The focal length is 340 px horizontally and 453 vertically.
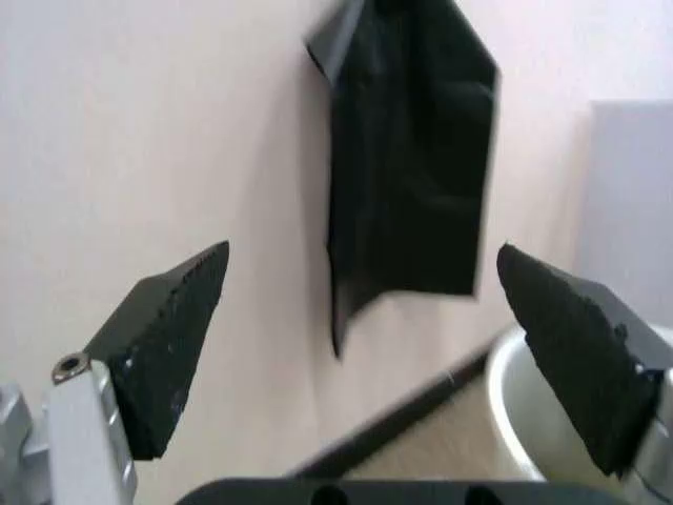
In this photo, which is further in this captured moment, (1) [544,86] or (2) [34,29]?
(1) [544,86]

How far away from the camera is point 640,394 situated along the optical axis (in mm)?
73

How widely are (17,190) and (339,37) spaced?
0.289 metres

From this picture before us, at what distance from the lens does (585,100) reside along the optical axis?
751 mm

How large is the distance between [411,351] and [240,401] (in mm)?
294

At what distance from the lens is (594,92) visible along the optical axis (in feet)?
2.521

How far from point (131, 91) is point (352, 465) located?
19.27 inches

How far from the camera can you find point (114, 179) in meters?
0.300

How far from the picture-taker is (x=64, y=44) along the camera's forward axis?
0.266 metres

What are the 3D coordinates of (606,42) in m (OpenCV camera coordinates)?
(0.600, -0.352, 0.752)

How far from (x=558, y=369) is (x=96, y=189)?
0.344 m

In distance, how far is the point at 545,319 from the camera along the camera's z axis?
10.1 cm

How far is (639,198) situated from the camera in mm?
714

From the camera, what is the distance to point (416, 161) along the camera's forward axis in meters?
0.455

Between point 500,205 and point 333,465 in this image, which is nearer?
point 333,465

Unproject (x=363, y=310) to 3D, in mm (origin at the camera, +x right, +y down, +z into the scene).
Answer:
(39, 59, 474)

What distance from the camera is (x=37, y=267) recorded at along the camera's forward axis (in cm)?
28.2

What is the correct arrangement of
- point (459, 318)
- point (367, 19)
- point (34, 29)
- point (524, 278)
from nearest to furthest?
point (524, 278) < point (34, 29) < point (367, 19) < point (459, 318)

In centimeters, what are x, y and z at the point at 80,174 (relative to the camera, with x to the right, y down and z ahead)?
(-21.7, -5.1, 28.7)

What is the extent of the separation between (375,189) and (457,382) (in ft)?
1.379

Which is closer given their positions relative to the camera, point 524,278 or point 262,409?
point 524,278

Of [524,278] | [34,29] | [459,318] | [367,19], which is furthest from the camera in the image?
[459,318]

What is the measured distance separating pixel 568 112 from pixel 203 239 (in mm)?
764
